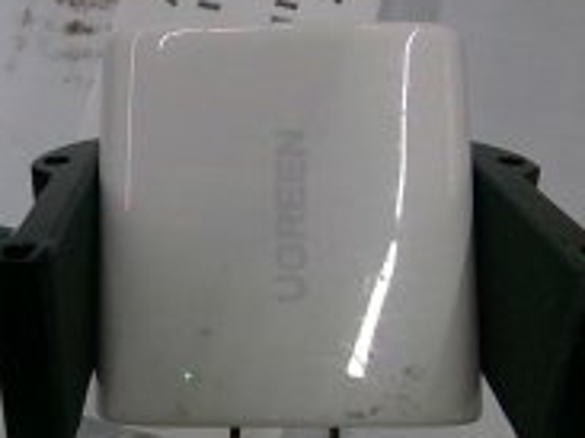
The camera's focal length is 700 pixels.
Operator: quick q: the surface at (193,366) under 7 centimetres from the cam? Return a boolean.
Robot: false
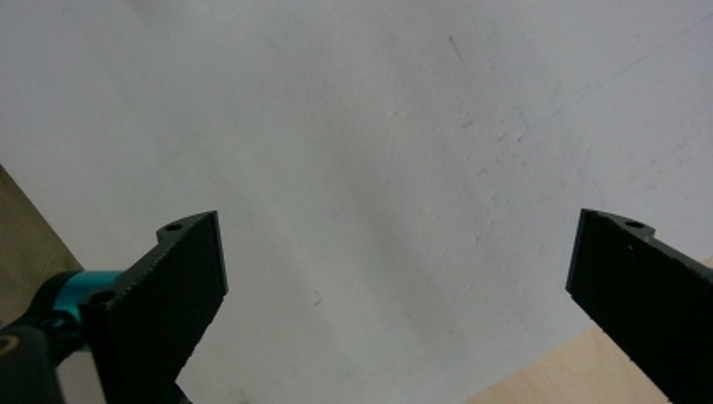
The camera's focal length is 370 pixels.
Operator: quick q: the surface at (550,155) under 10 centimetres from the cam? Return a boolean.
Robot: false
